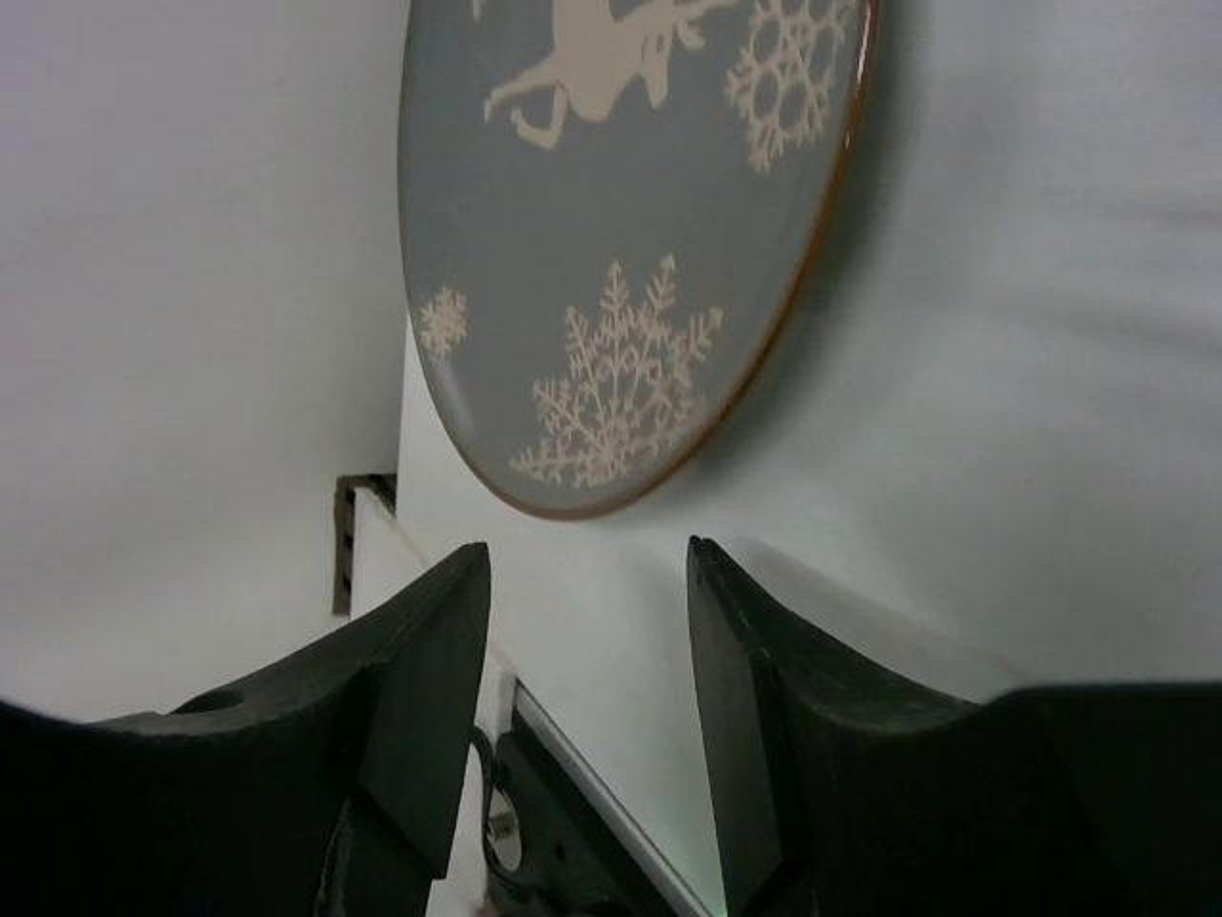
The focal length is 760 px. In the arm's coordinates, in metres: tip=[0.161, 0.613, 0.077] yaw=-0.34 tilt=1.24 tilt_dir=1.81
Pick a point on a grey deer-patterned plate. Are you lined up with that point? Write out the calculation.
Grey deer-patterned plate: at (617, 167)
Spot straight below the gripper: (763, 549)
Gap right in the image: about -0.031 m
Gap up in the image: about 0.096 m
Image right, in the arm's axes = (cos(yaw), sin(yaw)) = (cos(-0.34), sin(-0.34)) = (0.943, -0.333)
Image up, in the arm's axes = (-sin(yaw), cos(yaw)) = (0.333, 0.943)
Move = gap right * image right + gap up * image up = -0.031 * (0.943, -0.333) + 0.096 * (0.333, 0.943) = (0.003, 0.101) m
Goal = tip + move = (0.161, 0.613) + (0.003, 0.101) = (0.164, 0.714) m
Length of the move = sqrt(0.003^2 + 0.101^2) = 0.101 m
Lined up (within 0.02 m)? 0.101 >= 0.02, so no
